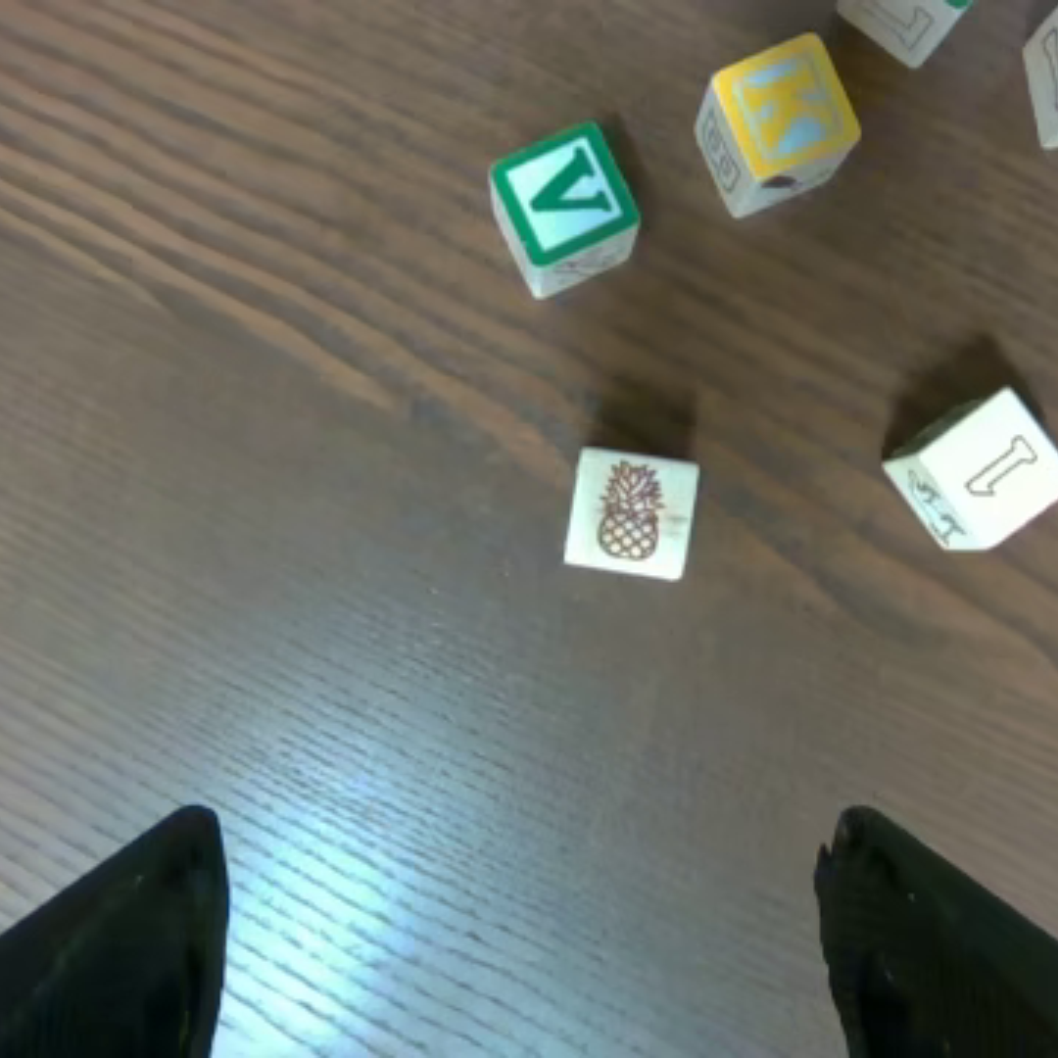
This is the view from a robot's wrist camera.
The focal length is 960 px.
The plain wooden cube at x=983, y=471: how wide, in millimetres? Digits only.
36
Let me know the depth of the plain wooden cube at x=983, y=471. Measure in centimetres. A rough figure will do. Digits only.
24
